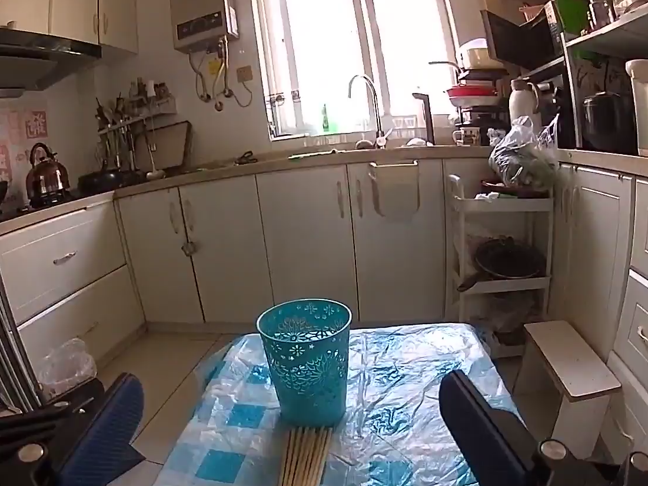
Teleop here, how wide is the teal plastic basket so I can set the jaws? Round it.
It measures about 11 cm.
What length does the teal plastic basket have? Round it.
It comes to about 19 cm.
